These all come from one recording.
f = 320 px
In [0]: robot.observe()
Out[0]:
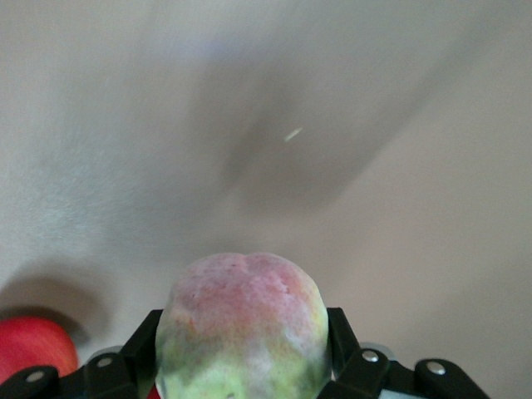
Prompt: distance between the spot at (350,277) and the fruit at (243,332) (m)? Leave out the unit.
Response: 0.180

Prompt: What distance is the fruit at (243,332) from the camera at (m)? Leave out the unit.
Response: 0.113

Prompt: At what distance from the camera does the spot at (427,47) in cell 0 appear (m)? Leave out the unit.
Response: 0.191

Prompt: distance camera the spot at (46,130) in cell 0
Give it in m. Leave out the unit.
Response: 0.182

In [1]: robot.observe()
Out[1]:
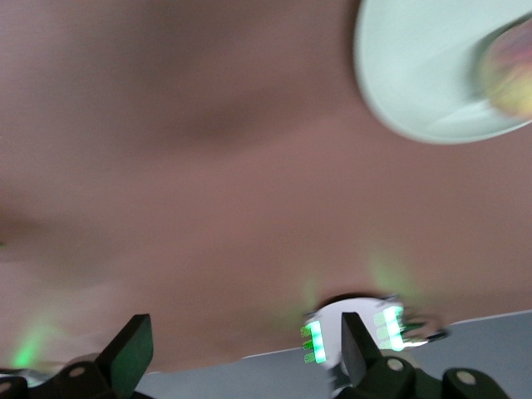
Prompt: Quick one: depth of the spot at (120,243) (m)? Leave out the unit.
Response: 0.477

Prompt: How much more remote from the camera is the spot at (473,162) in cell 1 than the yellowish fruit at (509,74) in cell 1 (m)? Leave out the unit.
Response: 0.125

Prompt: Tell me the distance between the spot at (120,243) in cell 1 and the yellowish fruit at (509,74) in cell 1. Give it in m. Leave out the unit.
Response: 0.490

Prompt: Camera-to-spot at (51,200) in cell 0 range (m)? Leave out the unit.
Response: 0.203

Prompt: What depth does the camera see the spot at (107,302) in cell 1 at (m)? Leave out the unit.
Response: 0.621

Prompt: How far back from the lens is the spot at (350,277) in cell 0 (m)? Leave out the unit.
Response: 0.274

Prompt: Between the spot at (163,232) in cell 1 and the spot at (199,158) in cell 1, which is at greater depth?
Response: spot at (163,232) in cell 1

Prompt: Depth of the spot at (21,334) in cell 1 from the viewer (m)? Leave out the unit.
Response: 0.748

